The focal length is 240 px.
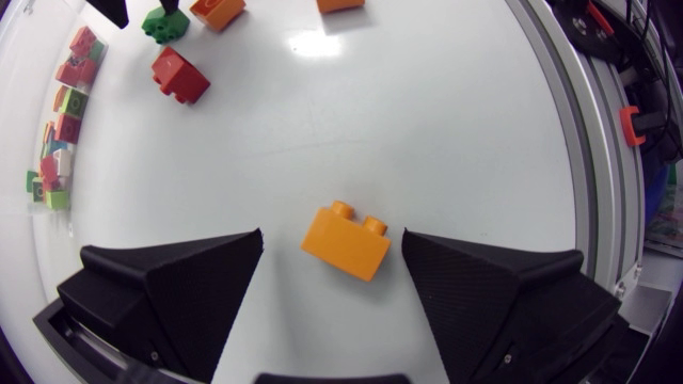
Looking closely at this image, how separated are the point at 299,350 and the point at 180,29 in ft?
0.844

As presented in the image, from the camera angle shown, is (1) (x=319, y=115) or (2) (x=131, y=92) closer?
(1) (x=319, y=115)

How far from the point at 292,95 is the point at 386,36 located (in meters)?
0.070

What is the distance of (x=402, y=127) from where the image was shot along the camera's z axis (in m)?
0.125

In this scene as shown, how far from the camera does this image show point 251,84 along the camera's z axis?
139 mm

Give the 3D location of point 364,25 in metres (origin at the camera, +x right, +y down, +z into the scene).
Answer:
(0.021, -0.097, 0.135)

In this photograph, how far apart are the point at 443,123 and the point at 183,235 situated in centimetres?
17.5

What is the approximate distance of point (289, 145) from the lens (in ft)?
0.432

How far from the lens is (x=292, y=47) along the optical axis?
0.456ft

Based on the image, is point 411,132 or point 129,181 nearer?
point 411,132

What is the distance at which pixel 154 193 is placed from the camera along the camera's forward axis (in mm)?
141

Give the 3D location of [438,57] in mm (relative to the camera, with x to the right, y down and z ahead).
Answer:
(66, -73, 127)

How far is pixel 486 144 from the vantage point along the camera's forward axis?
4.67 inches

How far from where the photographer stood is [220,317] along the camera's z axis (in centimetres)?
6.5

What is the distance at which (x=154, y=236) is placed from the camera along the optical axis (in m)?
0.137

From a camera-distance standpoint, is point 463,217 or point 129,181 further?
point 129,181

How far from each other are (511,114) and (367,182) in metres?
0.103

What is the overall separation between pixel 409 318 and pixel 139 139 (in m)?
0.229

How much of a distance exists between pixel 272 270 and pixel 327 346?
5.7 cm

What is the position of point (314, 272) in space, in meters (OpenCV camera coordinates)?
(-0.009, 0.053, 0.122)

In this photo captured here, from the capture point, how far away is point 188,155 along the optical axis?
0.140 metres
